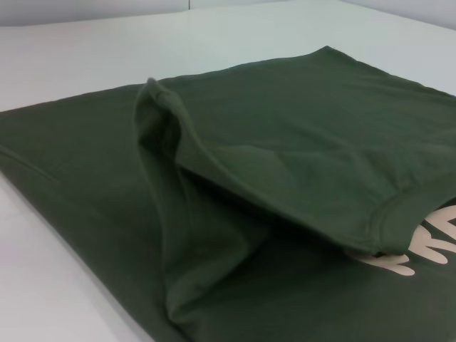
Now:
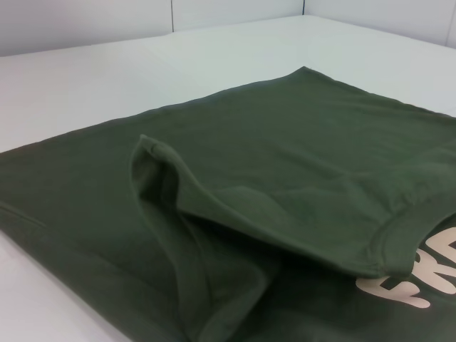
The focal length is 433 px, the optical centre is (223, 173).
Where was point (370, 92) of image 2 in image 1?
[392, 75]
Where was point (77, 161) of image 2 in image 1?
[87, 121]
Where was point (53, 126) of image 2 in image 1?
[68, 88]
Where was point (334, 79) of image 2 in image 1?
[356, 60]
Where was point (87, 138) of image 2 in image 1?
[100, 101]
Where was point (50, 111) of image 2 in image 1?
[68, 74]
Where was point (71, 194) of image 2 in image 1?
[78, 150]
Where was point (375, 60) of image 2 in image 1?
[402, 44]
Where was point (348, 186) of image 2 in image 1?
[356, 161]
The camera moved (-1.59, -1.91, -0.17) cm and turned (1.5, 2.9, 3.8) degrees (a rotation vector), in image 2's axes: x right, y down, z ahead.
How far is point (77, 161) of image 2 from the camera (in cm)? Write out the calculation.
In image 1: (87, 121)
Lens distortion: small
With the camera's turn undone = (87, 121) rotated by (-1.5, -2.9, -3.8) degrees = (60, 142)
Disparity in y = 142 − 161 = -19 px
Pixels from centre = 142 − 173 = -31 px
Depth = (focal length × move down − pixels from centre × move ahead) / disparity = (433 × (-1.91) − (-31) × (-0.17)) / (-19) = (-827.03 − 5.27) / (-19) = -832.3 / (-19) = 43.8 cm
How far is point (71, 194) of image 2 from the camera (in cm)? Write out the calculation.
In image 1: (78, 150)
Lens distortion: small
With the camera's turn undone = (78, 150) rotated by (-1.5, -2.9, -3.8) degrees = (52, 172)
Disparity in y = 172 − 194 = -22 px
Pixels from centre = 172 − 173 = -1 px
Depth = (focal length × move down − pixels from centre × move ahead) / disparity = (433 × (-1.91) − (-1) × (-0.17)) / (-22) = (-827.03 − 0.17) / (-22) = -827.2 / (-22) = 37.6 cm
